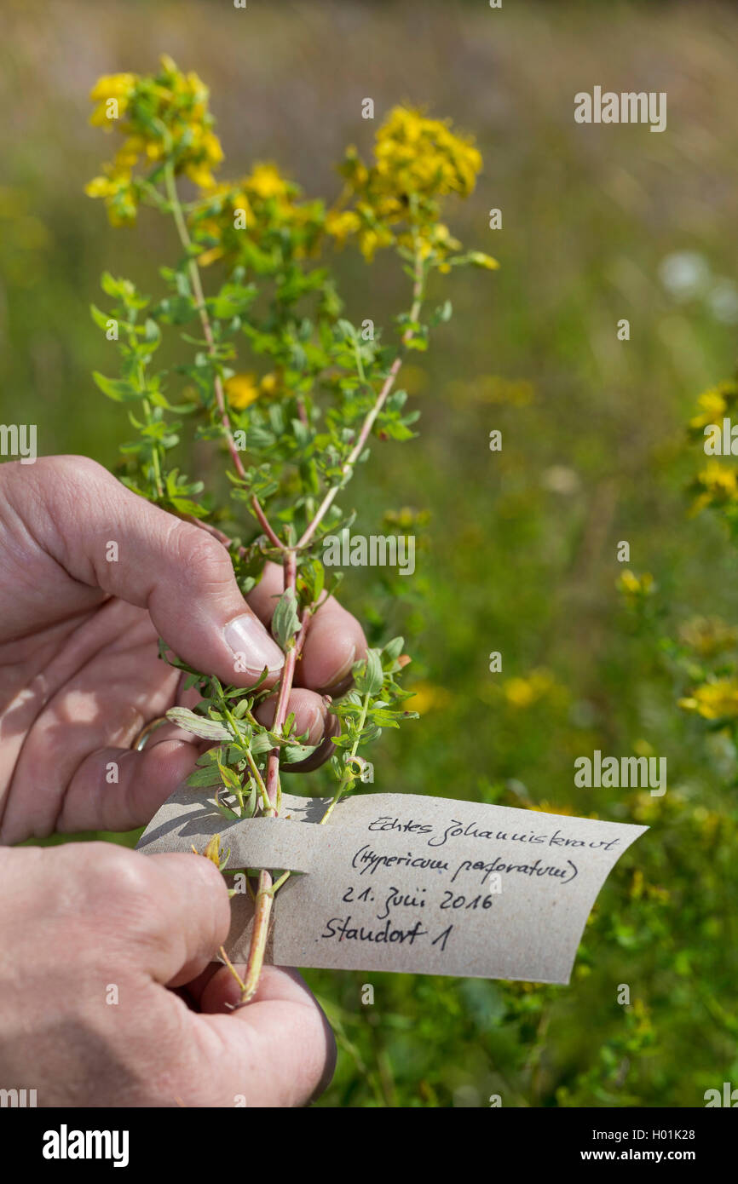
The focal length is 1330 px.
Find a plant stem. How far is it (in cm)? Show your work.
Position in the image: (289, 570)
Edges: (170, 167), (248, 1002)
Apparent size = √((248 − 170)² + (1002 − 167)²) = 839 px
Physical size ≈ 17.8 cm
Distance = focal length × physical size ÷ apparent size = 1330 × 17.8 ÷ 839 = 28.2 cm
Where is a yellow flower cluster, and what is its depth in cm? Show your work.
Position in the image: (153, 133)
Edges: (110, 221), (181, 72)
Apparent size = √((181 − 110)² + (221 − 72)²) = 165 px
Physical size ≈ 4.0 cm
Distance = focal length × physical size ÷ apparent size = 1330 × 4.0 ÷ 165 = 32.2 cm
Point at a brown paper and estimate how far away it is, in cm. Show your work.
Position in the image: (412, 880)
Edges: (139, 844), (594, 898)
Apparent size = √((594 − 139)² + (898 − 844)²) = 458 px
Physical size ≈ 9.1 cm
Distance = focal length × physical size ÷ apparent size = 1330 × 9.1 ÷ 458 = 26.4 cm
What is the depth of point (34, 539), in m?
0.321
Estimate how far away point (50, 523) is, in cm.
31.8
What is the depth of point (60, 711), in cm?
34.9
